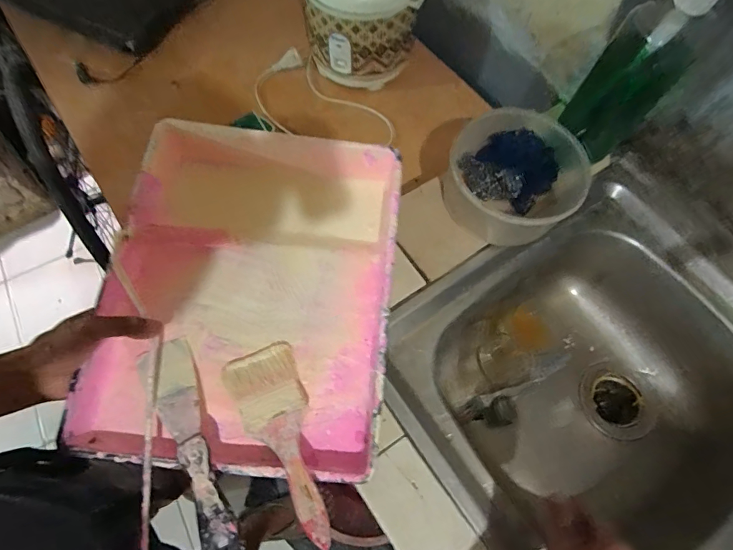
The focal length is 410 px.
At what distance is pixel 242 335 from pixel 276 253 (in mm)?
105

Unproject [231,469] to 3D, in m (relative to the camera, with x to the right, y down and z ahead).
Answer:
(-0.113, 0.164, 0.336)

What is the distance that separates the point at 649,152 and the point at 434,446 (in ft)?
1.66

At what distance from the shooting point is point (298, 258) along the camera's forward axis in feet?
1.53

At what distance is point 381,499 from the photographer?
0.40 m

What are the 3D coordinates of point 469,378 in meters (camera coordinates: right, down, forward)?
(0.152, 0.154, 0.602)

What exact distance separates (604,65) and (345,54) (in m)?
0.39

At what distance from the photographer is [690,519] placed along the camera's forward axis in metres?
0.46

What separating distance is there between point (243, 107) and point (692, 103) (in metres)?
0.71

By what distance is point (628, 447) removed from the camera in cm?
59.5

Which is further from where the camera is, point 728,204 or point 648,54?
point 728,204

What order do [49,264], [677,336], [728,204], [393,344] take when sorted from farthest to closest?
[49,264], [677,336], [728,204], [393,344]

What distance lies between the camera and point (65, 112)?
0.75 meters

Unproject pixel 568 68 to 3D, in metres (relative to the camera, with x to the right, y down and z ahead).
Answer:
(0.304, -0.310, 0.624)

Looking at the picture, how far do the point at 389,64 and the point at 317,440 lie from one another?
25.17 inches

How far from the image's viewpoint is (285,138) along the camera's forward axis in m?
0.47

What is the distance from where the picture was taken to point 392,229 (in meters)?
0.43

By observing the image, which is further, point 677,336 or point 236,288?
point 677,336

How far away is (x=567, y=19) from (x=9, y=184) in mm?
1672

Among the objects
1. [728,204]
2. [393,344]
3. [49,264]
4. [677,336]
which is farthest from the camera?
[49,264]

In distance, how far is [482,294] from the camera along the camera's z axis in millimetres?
538

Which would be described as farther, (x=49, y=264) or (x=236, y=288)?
(x=49, y=264)

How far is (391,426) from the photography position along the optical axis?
1.436 ft
